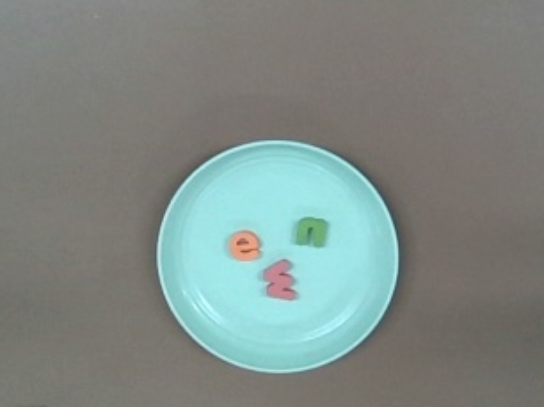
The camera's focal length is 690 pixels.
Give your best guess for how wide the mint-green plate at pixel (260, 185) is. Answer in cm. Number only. 19.7
